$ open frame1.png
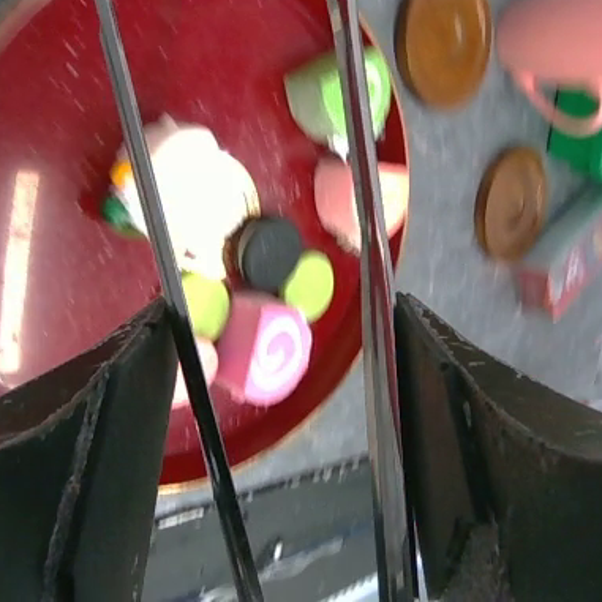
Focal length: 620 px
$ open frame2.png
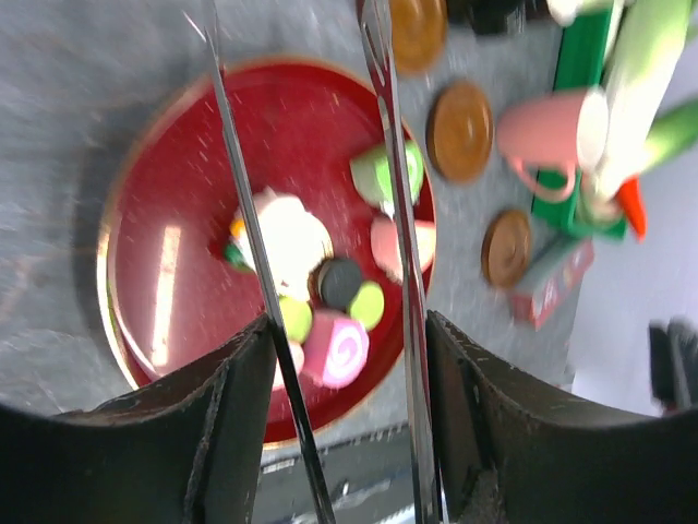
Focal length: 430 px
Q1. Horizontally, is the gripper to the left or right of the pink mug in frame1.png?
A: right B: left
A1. B

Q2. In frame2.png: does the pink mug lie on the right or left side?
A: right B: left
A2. A

